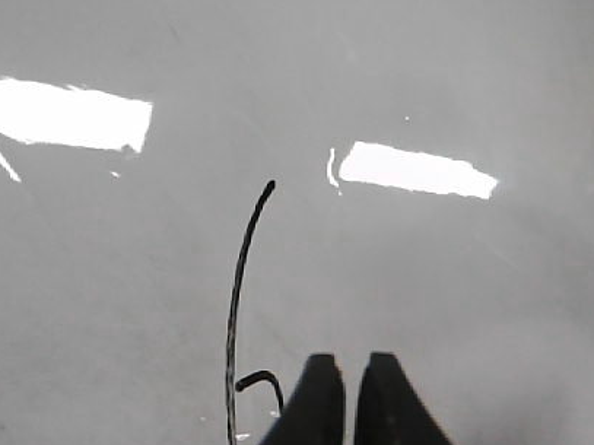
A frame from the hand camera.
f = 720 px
<question>Quick one: depth of the point at column 175, row 79?</question>
<answer>About 26.8 cm</answer>
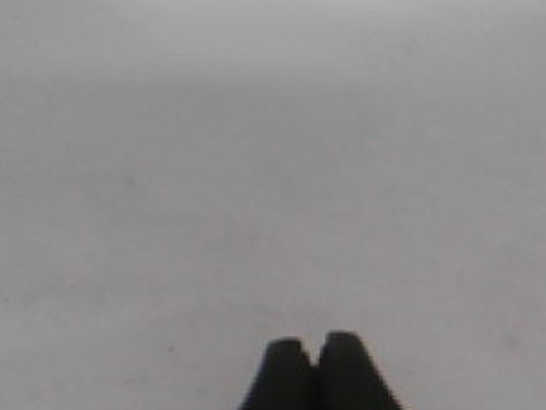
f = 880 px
<question>Quick one: depth of the point at column 336, row 76?</question>
<answer>About 15.1 cm</answer>
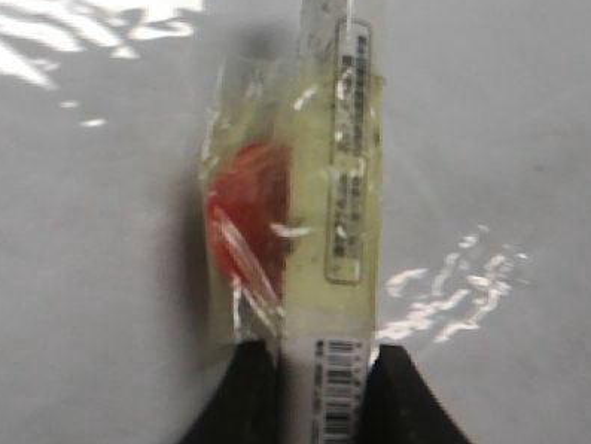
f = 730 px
<question>Quick one: depth of the point at column 417, row 246?</question>
<answer>About 17.0 cm</answer>
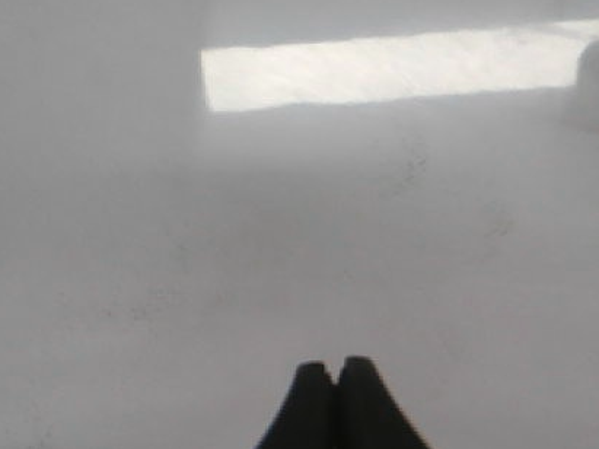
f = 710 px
<question>Quick one: depth of the point at column 585, row 123?</question>
<answer>About 17.3 cm</answer>
